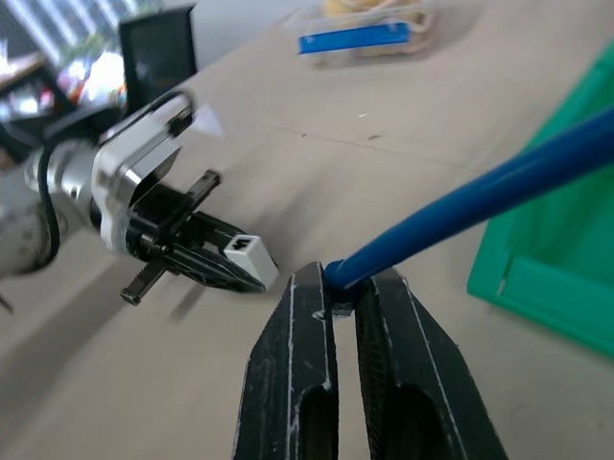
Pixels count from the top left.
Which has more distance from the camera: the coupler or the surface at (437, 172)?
surface at (437, 172)

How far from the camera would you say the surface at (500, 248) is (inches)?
6.8

